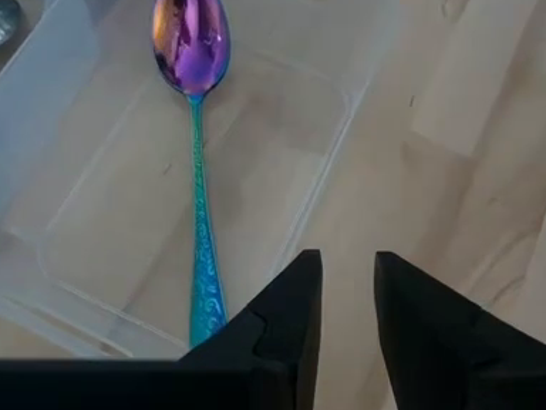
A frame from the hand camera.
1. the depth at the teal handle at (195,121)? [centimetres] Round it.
26 centimetres.
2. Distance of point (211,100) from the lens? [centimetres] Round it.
28 centimetres.
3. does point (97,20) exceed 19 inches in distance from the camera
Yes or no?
No.
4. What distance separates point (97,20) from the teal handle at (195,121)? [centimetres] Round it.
10 centimetres.
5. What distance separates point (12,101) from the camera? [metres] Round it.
0.28 metres.
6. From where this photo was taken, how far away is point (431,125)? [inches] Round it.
11 inches.
